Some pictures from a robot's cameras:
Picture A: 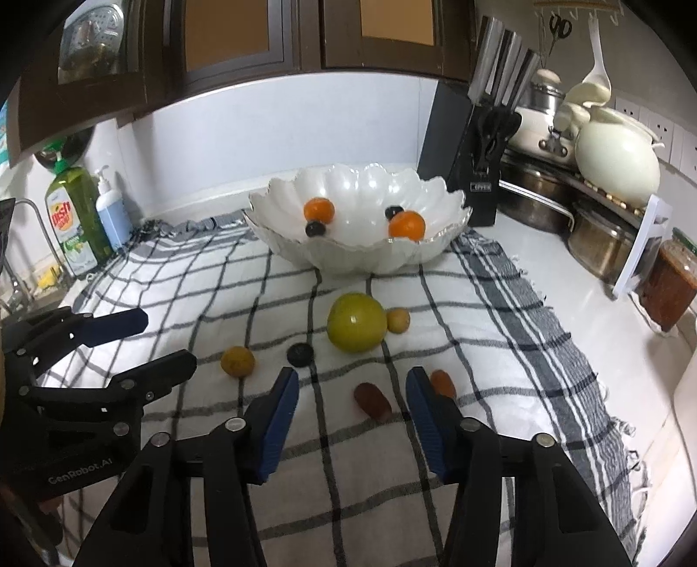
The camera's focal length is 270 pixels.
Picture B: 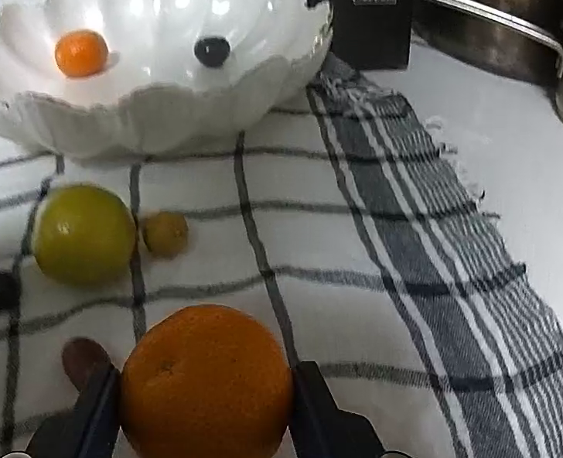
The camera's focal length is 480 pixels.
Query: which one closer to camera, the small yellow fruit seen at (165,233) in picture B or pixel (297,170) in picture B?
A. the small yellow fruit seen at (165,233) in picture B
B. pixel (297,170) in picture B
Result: A
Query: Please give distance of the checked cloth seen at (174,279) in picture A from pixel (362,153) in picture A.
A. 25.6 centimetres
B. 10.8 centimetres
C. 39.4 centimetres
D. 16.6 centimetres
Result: C
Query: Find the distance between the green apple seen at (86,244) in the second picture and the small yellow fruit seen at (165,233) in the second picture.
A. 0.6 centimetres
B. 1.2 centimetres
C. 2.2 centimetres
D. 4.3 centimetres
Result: D
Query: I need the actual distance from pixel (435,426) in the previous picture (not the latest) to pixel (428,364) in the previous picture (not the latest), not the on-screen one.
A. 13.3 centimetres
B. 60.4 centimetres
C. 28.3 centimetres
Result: A
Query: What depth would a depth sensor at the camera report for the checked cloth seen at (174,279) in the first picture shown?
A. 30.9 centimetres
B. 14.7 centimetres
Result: A
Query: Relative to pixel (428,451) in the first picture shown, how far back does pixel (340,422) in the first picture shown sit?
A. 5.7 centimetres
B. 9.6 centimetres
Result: B
